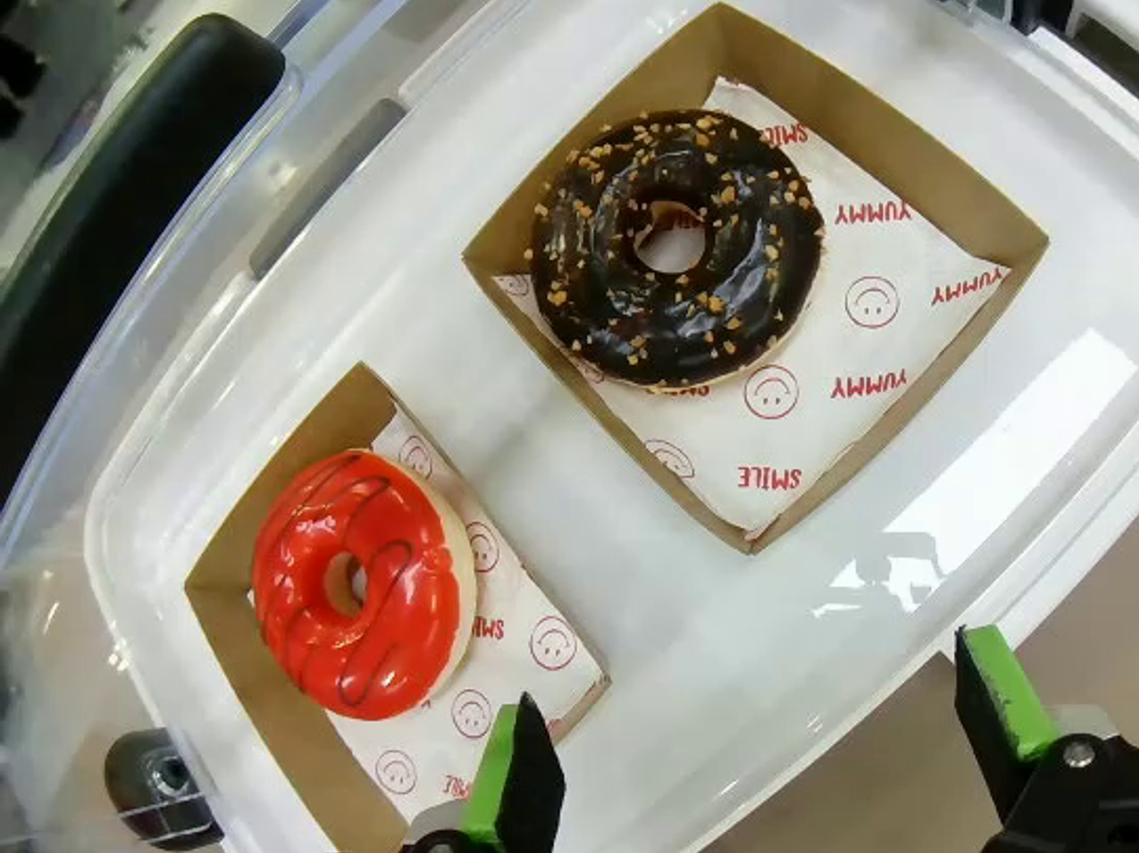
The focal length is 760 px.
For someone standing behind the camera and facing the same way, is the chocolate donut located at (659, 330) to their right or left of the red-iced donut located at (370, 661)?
right
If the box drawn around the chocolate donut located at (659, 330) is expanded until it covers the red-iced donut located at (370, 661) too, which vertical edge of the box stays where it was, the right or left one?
right
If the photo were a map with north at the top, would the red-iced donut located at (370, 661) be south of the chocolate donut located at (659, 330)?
yes
